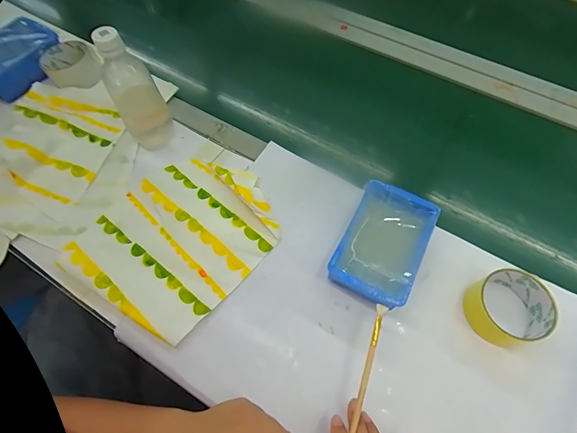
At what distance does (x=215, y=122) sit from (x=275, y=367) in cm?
38.9

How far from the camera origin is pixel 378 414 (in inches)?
14.68

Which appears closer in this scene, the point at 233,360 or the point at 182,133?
the point at 233,360

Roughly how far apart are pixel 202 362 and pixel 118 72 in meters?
0.378

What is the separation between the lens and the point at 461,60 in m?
0.658

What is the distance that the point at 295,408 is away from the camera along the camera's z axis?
0.376 meters

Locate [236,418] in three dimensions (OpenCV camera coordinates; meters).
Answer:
(-0.051, 0.199, 0.332)

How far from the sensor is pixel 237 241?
0.456 metres

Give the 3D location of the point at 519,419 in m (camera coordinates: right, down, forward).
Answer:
(0.253, 0.222, 0.368)

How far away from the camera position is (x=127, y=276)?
442mm

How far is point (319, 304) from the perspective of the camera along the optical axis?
0.426m

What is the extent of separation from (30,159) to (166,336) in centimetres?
34.7

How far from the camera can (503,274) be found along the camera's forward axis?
0.427 meters

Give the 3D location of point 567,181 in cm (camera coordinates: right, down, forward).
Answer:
(52.9, -6.6, 63.8)

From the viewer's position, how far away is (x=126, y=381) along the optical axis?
1.574ft

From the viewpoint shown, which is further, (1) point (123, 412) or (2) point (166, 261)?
(2) point (166, 261)

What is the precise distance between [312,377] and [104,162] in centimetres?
43.3

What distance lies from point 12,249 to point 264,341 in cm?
36.9

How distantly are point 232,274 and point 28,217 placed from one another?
312 mm

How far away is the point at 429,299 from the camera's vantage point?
428 mm

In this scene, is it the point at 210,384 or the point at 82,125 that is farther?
the point at 82,125

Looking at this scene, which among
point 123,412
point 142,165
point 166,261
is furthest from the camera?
point 142,165

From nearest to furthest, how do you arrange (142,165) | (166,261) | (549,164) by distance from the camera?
(166,261), (142,165), (549,164)
